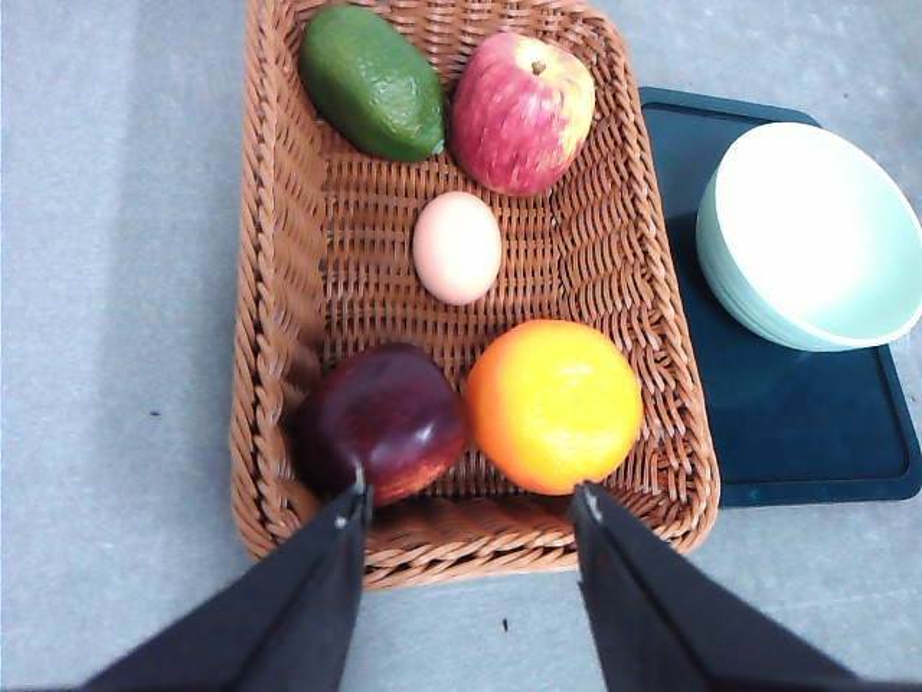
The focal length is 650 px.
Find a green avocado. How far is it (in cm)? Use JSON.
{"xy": [372, 85], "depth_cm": 30.9}
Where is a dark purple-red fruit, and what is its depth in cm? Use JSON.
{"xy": [385, 414], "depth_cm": 24.4}
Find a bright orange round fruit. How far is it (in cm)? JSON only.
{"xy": [555, 407], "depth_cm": 26.5}
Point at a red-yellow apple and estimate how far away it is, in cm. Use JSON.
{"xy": [523, 107], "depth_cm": 30.6}
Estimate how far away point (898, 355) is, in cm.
43.0
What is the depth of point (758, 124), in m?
0.463
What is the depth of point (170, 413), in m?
0.291
